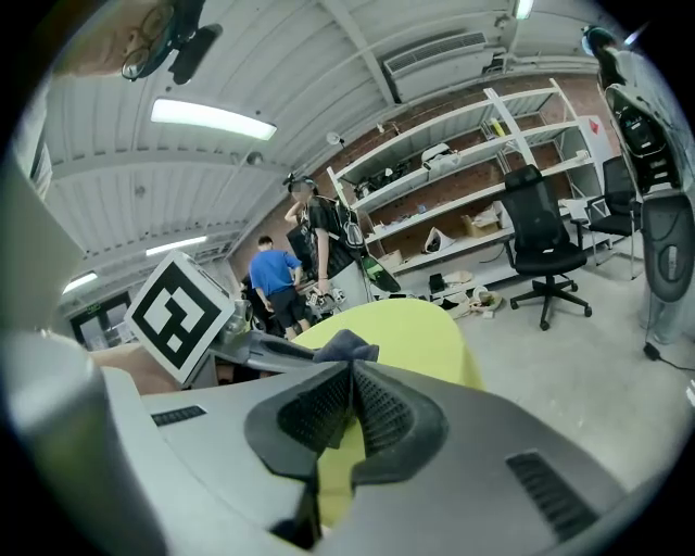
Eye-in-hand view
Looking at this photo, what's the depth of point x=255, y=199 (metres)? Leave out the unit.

3.15

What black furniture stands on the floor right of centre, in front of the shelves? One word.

Chair

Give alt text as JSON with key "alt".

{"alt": "Fisheye view from a gripper over a yellow surface, with people, metal shelves and office chairs in a workshop-like room."}

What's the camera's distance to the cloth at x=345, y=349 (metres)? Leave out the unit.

0.18

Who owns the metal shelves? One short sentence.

The photo can't tell me who owns them.

